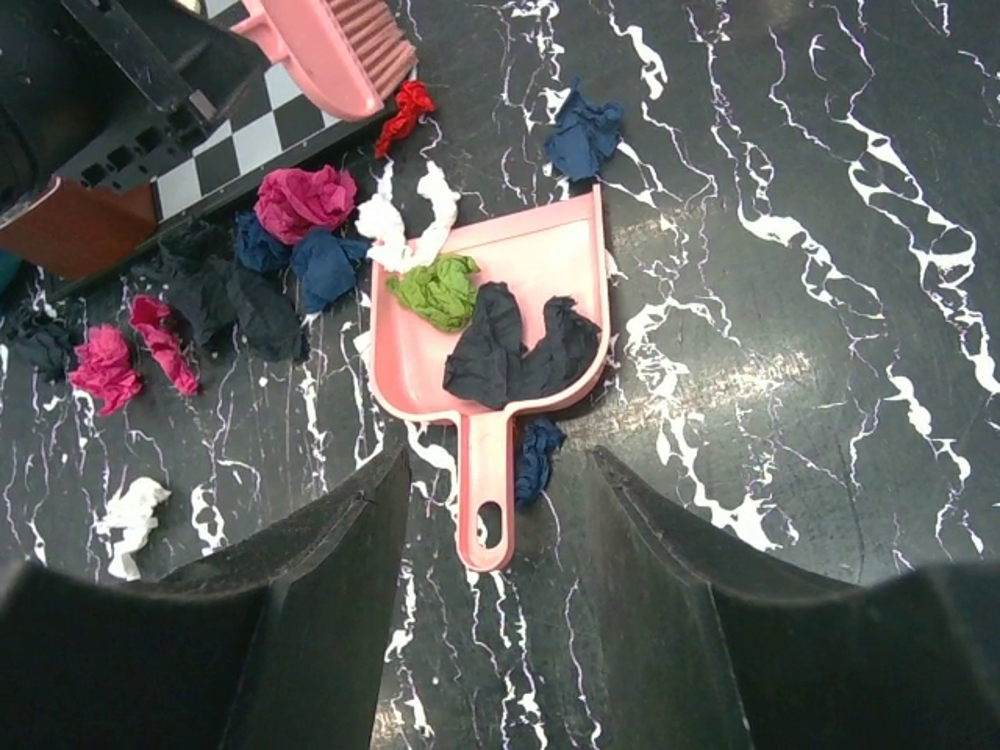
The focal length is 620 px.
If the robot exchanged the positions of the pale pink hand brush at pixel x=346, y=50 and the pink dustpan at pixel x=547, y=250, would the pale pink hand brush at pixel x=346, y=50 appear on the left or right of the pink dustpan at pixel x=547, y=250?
right
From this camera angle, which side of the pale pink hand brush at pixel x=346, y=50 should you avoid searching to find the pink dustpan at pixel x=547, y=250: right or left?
left
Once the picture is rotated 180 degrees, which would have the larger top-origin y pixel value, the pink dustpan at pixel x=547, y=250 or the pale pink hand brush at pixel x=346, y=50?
the pale pink hand brush
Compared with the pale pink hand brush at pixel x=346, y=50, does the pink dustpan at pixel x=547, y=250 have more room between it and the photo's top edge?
yes
